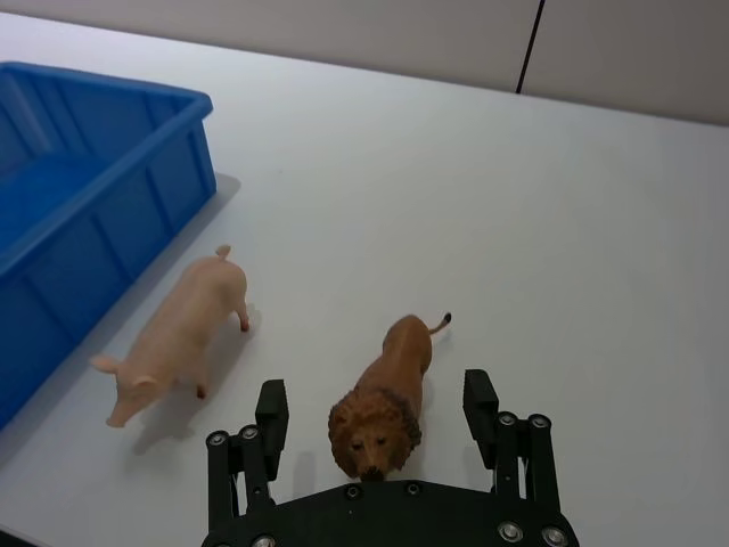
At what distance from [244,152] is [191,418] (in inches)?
9.72

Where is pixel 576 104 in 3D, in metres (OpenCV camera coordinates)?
(0.225, -0.178, 0.466)

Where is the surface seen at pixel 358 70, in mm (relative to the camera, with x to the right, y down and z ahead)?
(-4, -235, 515)

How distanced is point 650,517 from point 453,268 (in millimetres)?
165

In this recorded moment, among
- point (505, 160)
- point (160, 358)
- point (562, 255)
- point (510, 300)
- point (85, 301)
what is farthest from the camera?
point (505, 160)

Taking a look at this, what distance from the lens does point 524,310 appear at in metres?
0.28

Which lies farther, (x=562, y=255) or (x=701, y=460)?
(x=562, y=255)

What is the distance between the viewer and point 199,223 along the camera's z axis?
322mm

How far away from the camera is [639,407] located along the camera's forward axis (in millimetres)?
232

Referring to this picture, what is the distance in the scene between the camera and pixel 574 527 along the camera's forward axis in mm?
191

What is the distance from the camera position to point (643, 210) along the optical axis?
345mm

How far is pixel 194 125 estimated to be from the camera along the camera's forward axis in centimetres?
29.1

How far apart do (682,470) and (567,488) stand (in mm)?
59

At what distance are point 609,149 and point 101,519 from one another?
1.489ft

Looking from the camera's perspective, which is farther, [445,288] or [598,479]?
[445,288]

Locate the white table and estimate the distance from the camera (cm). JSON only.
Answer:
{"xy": [513, 194], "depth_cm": 35.6}

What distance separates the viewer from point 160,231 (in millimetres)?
291

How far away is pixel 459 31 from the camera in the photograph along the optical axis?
0.47 metres
